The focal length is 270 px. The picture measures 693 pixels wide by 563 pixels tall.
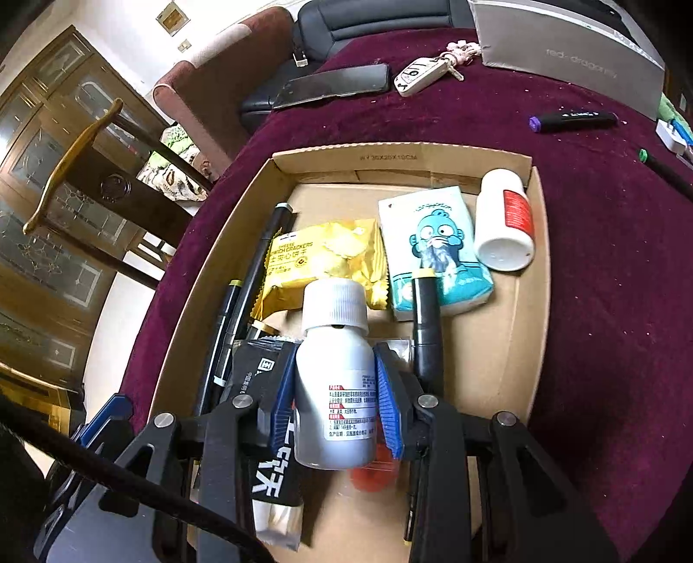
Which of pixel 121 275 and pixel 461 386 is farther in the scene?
pixel 121 275

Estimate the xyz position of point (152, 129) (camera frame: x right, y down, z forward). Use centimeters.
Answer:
(-202.0, -173.7, 209.3)

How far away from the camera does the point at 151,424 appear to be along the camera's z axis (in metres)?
0.060

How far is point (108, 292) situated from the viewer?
207.4cm

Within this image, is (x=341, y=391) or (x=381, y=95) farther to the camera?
(x=381, y=95)

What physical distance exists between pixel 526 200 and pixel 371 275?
98 millimetres

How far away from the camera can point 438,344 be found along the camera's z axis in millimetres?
110

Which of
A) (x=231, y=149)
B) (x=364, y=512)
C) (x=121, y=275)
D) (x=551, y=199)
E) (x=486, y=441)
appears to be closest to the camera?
(x=486, y=441)

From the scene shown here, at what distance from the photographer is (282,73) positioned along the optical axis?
1012 mm

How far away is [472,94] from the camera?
7.86 inches

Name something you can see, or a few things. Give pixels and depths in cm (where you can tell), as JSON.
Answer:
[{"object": "white screw-cap bottle", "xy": [336, 390], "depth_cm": 9.3}, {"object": "yellow-capped marker", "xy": [427, 329], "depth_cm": 11.2}, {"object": "red-labelled white bottle", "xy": [505, 221], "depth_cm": 10.9}, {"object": "car key", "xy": [418, 76], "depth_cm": 22.1}, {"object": "green-capped marker", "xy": [663, 167]}, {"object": "purple-capped marker", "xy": [572, 119]}]

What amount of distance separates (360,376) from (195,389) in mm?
146

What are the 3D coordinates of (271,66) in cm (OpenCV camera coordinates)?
(-32.6, -115.1, 103.2)

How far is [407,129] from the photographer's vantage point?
0.211 meters

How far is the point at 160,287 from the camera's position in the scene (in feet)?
0.811

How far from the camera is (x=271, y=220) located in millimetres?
198

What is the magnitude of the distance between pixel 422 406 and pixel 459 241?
9.0cm

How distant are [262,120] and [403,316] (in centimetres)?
122.3
